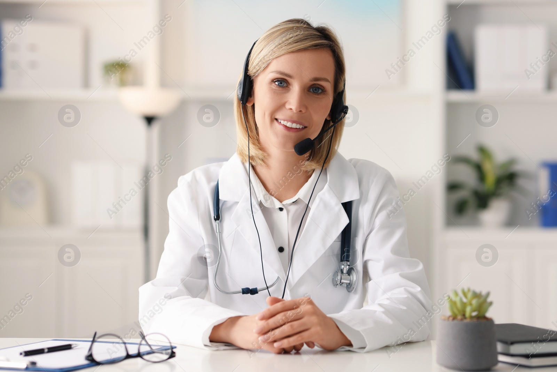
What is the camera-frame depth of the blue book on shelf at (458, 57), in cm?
272.5
